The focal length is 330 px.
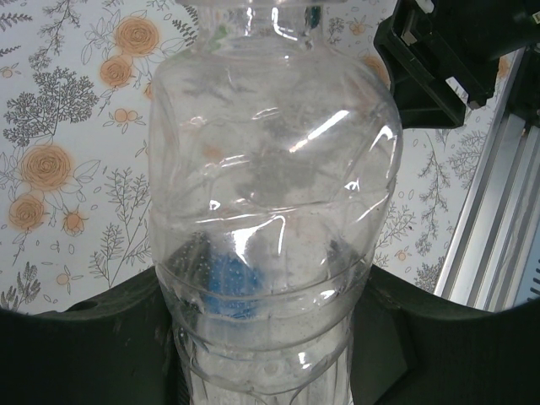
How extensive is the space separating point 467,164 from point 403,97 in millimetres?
138

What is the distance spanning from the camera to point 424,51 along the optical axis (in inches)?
8.84

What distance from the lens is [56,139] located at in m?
0.290

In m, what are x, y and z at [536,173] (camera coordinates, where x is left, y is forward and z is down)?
(-0.304, 0.369, -0.034)

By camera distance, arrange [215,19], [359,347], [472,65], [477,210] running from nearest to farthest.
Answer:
[359,347]
[472,65]
[215,19]
[477,210]

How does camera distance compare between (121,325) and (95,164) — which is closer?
(121,325)

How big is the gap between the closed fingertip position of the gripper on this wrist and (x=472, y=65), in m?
0.195

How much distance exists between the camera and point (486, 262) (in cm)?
34.6

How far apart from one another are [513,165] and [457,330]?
1.351 feet

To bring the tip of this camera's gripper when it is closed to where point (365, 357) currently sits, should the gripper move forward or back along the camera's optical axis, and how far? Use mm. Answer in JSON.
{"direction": "back", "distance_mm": 61}

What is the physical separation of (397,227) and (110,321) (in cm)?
31.7

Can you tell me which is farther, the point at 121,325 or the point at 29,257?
the point at 29,257

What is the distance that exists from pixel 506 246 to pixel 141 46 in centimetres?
42.7

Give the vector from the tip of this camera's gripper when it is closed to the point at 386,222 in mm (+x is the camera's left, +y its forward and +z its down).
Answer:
(-119, 182, 1)

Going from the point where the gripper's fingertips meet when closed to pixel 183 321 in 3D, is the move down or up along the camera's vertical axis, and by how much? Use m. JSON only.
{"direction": "down", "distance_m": 0.018}

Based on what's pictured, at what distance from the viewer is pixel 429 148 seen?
0.350 m

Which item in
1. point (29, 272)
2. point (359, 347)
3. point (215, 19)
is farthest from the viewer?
point (215, 19)

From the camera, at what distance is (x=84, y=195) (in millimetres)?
289

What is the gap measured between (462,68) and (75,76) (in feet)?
1.045

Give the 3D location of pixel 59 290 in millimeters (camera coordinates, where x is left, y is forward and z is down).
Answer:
(175, 276, 74)

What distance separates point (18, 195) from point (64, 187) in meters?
0.037

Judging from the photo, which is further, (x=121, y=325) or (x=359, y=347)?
(x=359, y=347)

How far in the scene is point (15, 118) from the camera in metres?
0.287

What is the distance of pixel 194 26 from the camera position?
323 mm

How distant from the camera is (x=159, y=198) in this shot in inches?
11.65

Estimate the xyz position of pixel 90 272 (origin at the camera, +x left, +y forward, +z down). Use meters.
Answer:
(0.151, 0.282, 0.059)

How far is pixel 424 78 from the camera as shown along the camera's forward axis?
0.232m
